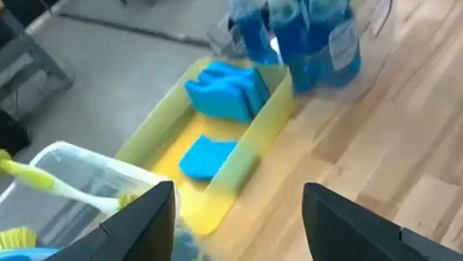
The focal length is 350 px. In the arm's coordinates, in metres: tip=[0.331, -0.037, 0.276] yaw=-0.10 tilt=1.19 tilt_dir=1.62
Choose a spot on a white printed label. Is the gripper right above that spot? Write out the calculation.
White printed label: at (342, 35)
Spot straight below the gripper: below the image
Offset right in the image ≈ 0.107 m
Offset up in the image ≈ 0.356 m
Image right, in the arm's axes = (cos(yaw), sin(yaw)) = (cos(-0.10), sin(-0.10)) = (0.995, -0.100)
Image up, in the arm's axes = (-sin(yaw), cos(yaw)) = (0.100, 0.995)
Move = offset right × image right + offset up × image up = 0.107 × (0.995, -0.100) + 0.356 × (0.100, 0.995) = (0.142, 0.344) m
Goal = tip + move = (0.331, -0.037) + (0.142, 0.344) = (0.473, 0.307) m
Length of the move = √(0.142² + 0.344²) = 0.372 m
Lined up (within 0.02 m)? 0.372 ≥ 0.02, so no
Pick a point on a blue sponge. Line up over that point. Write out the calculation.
Blue sponge: at (206, 155)
Spot straight below the gripper: below the image
Offset right in the image ≈ -0.113 m
Offset up in the image ≈ 0.283 m
Image right, in the arm's axes = (cos(yaw), sin(yaw)) = (cos(-0.10), sin(-0.10)) = (0.995, -0.100)
Image up, in the arm's axes = (-sin(yaw), cos(yaw)) = (0.100, 0.995)
Move = offset right × image right + offset up × image up = -0.113 × (0.995, -0.100) + 0.283 × (0.100, 0.995) = (-0.084, 0.293) m
Goal = tip + move = (0.331, -0.037) + (-0.084, 0.293) = (0.247, 0.256) m
Length of the move = √((-0.084)² + 0.293²) = 0.305 m
Lined up to begin with (within 0.02 m)? 0.305 ≥ 0.02, so no
